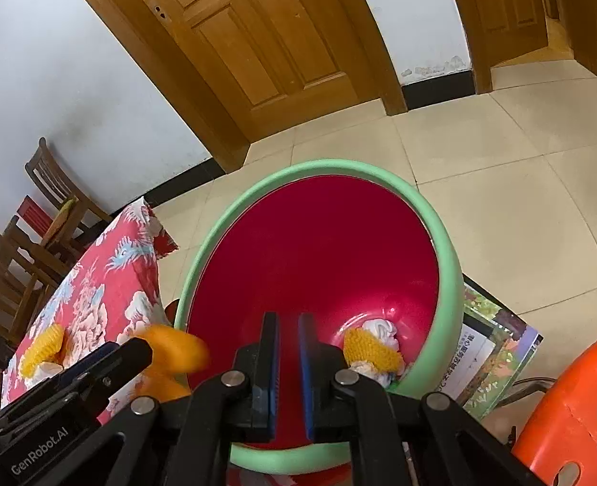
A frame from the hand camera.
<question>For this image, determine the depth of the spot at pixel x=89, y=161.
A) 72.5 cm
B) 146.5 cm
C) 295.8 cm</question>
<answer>B</answer>
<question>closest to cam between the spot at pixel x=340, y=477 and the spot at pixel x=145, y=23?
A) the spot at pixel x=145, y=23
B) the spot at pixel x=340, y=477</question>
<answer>B</answer>
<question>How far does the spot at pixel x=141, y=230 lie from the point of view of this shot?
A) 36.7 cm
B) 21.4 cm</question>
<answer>A</answer>
